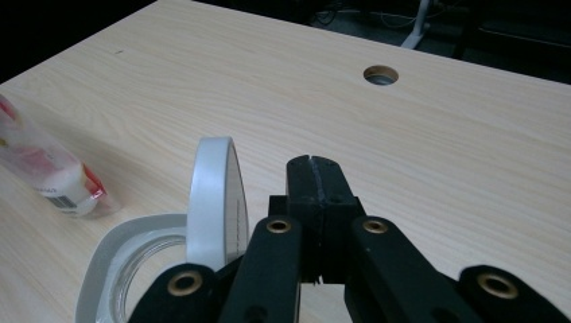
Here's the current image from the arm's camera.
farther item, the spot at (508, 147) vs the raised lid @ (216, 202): The spot at (508, 147)
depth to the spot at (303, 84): 42 centimeters
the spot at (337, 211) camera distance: 8 centimeters
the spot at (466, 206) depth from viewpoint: 28 centimeters
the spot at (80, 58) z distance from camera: 52 centimeters
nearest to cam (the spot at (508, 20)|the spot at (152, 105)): The spot at (152, 105)
